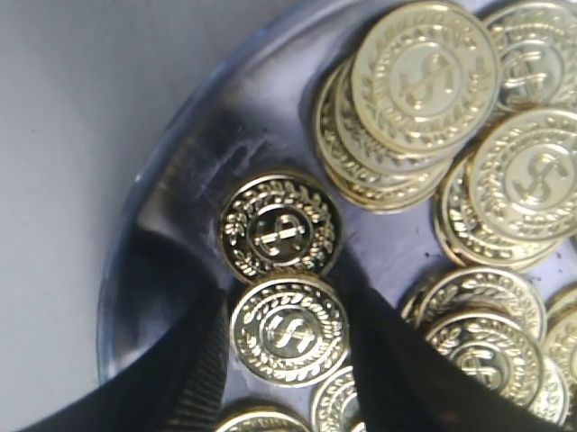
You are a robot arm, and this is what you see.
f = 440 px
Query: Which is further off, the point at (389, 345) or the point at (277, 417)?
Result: point at (277, 417)
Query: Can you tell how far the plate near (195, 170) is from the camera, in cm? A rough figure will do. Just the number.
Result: 11
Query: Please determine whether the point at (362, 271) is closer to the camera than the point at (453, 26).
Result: No
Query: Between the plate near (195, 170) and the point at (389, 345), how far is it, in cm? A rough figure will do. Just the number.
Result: 6
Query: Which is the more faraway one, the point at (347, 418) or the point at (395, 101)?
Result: point at (347, 418)
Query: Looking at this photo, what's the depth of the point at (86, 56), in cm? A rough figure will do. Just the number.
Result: 11
